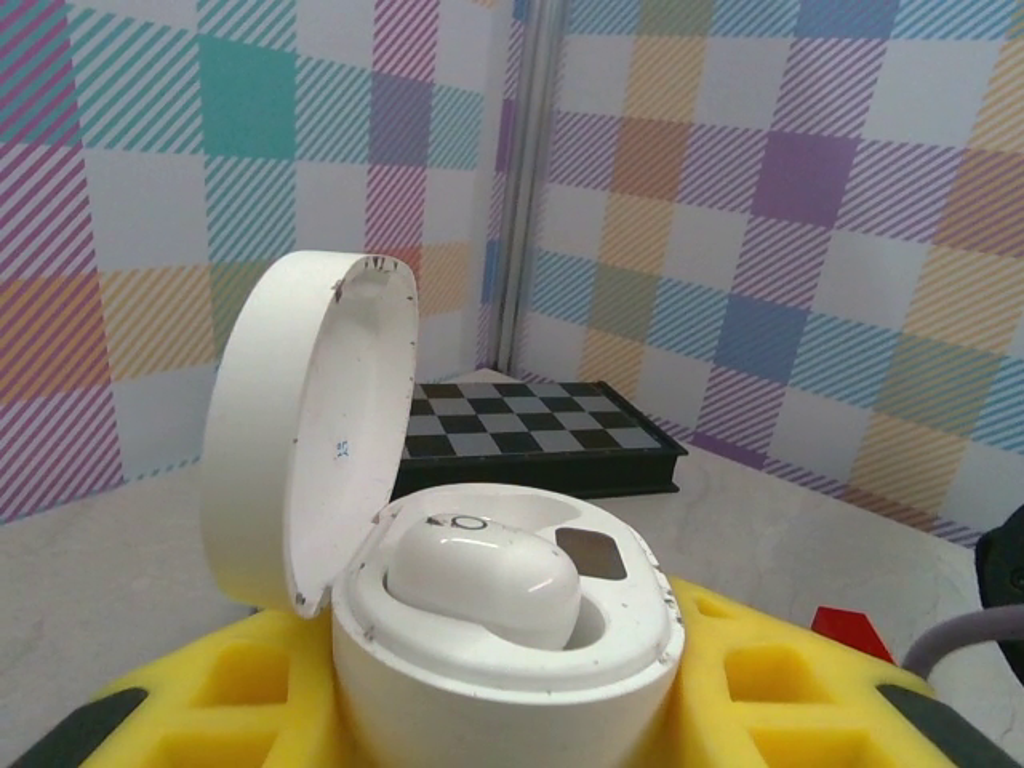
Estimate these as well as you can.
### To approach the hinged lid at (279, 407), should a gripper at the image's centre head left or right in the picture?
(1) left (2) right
(1)

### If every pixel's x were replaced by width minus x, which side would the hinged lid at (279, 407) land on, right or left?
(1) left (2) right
(2)

